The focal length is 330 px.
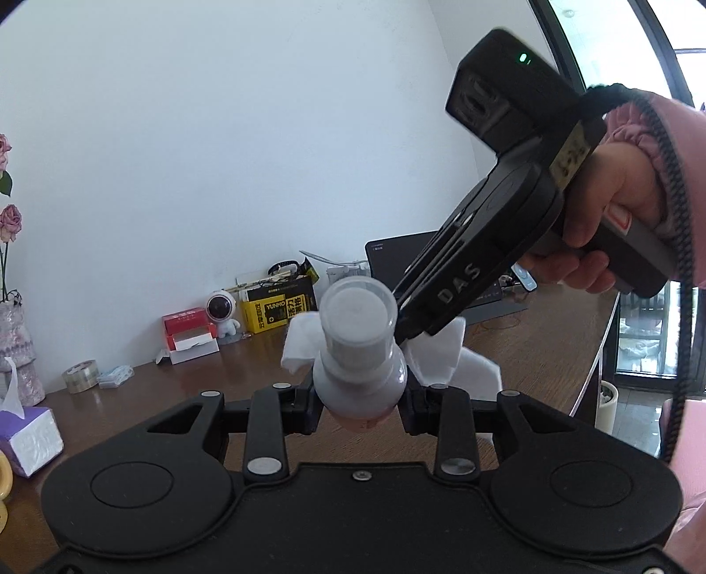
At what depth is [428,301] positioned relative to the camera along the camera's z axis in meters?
0.137

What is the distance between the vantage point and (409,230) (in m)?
1.248

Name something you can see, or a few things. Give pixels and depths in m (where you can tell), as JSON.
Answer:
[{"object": "small white-and-pink bottle", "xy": [360, 375], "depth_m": 0.097}, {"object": "clear cap", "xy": [358, 314]}, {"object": "laptop", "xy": [397, 256], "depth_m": 0.716}]

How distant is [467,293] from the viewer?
0.129m

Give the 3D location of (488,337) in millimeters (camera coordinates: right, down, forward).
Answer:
(211, 77, 516)

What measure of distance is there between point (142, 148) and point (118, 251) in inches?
10.75

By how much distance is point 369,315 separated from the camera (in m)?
0.086

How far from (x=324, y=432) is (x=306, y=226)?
0.748 metres

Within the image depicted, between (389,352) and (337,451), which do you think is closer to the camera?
(389,352)

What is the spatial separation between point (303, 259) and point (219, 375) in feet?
1.640

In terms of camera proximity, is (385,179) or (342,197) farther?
(385,179)

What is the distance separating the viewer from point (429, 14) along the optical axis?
1381mm

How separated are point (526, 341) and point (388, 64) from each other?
4.217 ft

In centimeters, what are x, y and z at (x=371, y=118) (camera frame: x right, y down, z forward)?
(3.9, -64.8, 112.8)

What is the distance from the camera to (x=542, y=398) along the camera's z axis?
30.4 cm

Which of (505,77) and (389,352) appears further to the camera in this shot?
(505,77)

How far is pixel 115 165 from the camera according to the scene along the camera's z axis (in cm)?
61.1

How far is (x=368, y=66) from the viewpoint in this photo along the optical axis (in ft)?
3.652
